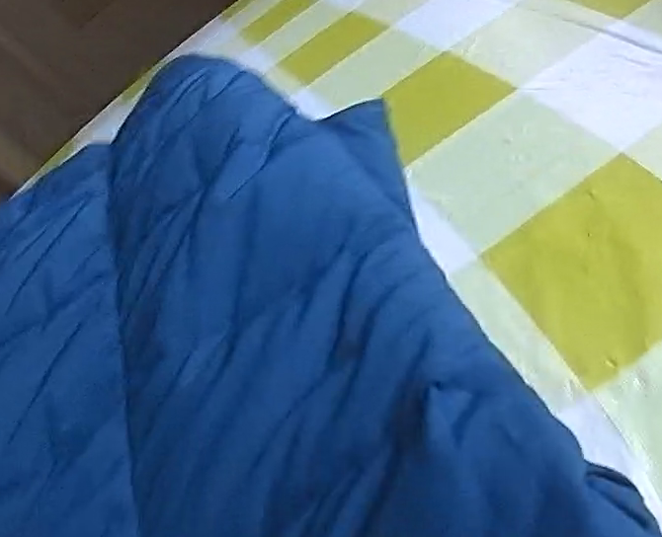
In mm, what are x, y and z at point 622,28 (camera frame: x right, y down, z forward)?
(108, -89, 190)

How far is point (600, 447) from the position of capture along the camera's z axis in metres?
0.106

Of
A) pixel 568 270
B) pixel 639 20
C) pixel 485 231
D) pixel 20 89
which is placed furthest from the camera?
pixel 20 89

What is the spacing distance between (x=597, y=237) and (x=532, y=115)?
0.058 m

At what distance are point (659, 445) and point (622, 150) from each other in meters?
0.086

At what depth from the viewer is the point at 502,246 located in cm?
15.5

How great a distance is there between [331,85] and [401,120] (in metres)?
0.069

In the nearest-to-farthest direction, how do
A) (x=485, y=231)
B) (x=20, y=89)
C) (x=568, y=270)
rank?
1. (x=568, y=270)
2. (x=485, y=231)
3. (x=20, y=89)

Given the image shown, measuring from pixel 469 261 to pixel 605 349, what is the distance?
0.154ft

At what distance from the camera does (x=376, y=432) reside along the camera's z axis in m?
0.106

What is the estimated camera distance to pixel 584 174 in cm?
15.6

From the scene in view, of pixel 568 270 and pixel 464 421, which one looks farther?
pixel 568 270

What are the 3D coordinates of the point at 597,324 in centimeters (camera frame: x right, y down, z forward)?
(5.9, 0.9, 12.5)

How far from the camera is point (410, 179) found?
19.5 cm

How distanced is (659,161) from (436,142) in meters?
0.077

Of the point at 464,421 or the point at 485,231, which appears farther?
the point at 485,231

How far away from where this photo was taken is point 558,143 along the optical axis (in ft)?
0.556

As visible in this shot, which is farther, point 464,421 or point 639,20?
point 639,20

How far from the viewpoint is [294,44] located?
1.135ft

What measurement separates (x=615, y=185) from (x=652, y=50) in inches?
2.63

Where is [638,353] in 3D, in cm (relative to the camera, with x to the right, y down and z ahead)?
(6.5, 1.4, 11.5)

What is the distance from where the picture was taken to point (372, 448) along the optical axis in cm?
10.4

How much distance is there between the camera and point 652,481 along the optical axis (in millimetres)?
96
